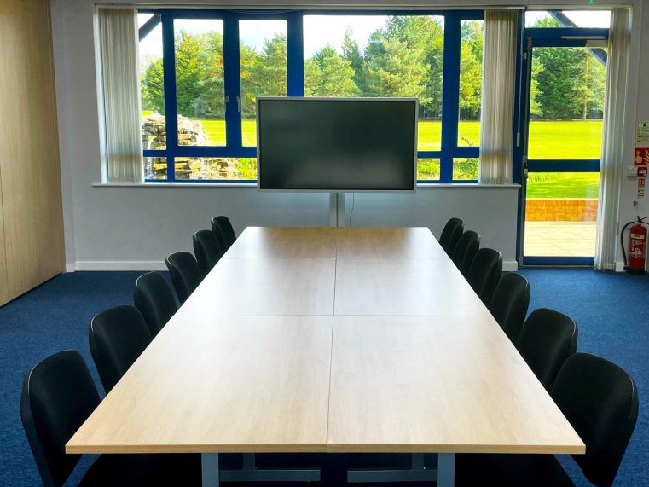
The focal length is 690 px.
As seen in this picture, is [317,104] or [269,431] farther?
[317,104]

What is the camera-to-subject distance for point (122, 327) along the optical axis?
9.84ft

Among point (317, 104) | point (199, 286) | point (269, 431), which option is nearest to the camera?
point (269, 431)

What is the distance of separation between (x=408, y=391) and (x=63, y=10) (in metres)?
6.48

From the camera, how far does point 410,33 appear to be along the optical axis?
7511mm

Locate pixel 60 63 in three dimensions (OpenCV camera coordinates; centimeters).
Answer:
(-278, -189, 728)

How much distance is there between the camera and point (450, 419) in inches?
83.2

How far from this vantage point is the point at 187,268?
4.37 m

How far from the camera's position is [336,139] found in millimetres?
7132

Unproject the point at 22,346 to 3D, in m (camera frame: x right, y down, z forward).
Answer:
(-2.22, 0.76, 5.09)

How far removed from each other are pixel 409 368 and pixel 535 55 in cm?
595

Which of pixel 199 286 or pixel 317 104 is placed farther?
pixel 317 104

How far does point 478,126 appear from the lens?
300 inches

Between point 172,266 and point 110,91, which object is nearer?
point 172,266

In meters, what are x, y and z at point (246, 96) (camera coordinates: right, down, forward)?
(-0.86, -1.62, 7.65)

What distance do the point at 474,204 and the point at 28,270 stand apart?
15.2 ft

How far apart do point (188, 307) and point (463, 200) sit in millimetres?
4814

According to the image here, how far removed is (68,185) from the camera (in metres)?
7.49

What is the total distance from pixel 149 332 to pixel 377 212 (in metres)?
4.58

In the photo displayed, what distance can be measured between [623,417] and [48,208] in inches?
248

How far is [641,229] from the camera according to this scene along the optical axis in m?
7.43

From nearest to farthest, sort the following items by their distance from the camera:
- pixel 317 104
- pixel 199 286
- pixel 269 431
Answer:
1. pixel 269 431
2. pixel 199 286
3. pixel 317 104

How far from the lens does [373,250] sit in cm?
498
